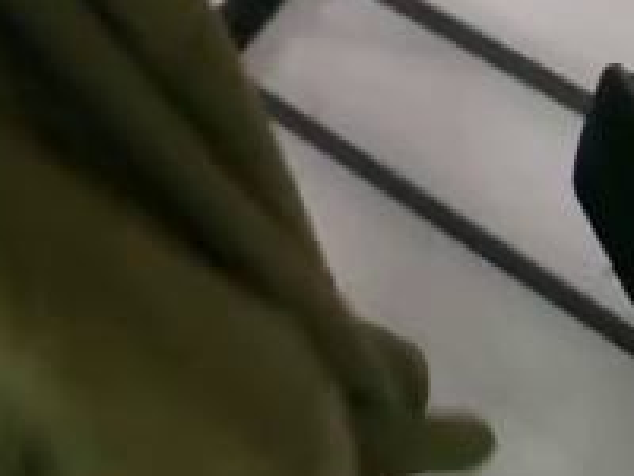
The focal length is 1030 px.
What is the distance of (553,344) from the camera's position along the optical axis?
80.0 centimetres

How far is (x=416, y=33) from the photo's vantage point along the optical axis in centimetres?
88.6

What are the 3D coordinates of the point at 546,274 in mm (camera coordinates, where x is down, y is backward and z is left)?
(24, -810, -164)

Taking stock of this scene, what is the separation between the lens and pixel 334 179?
0.85 metres

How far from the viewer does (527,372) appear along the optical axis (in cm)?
79.5

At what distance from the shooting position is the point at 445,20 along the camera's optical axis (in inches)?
34.86

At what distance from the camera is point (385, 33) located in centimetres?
88.9

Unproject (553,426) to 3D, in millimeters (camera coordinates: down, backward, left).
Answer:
(130, -782, -160)

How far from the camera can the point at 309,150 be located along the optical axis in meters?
0.87

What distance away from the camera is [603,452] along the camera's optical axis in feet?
2.54

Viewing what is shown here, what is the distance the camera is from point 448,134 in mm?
855
